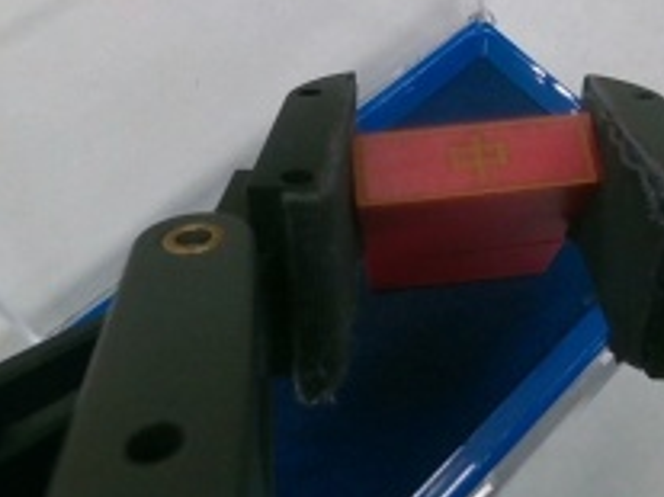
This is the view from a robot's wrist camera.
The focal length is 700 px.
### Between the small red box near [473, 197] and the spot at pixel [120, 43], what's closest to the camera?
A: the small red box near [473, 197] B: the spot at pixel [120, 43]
A: the small red box near [473, 197]

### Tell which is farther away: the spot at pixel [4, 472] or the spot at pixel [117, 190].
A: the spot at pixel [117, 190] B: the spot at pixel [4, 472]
A: the spot at pixel [117, 190]

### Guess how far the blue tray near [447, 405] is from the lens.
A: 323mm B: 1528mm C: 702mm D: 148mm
D: 148mm

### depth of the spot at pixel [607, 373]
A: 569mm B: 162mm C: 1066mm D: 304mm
B: 162mm

